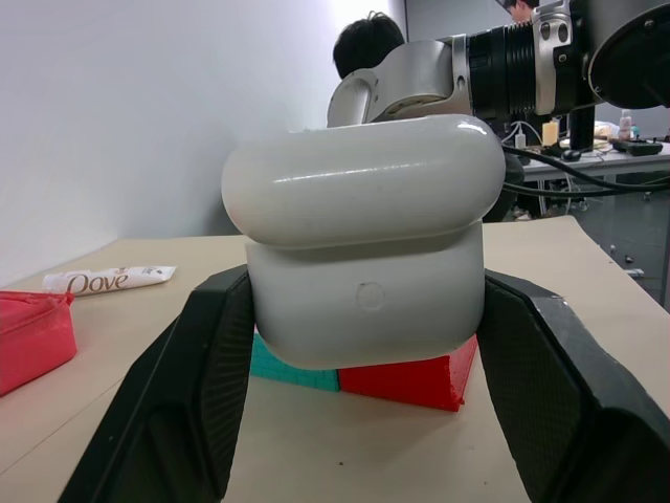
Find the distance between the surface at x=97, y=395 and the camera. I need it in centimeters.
I'd say 32.2cm.

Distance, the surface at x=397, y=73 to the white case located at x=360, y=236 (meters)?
Close to 0.215m.

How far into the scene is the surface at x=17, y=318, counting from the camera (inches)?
It's 13.4in away.

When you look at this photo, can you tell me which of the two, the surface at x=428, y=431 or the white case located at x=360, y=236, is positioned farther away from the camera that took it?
That's the surface at x=428, y=431.

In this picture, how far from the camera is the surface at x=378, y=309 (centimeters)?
8.3cm or so.

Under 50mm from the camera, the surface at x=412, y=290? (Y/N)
N

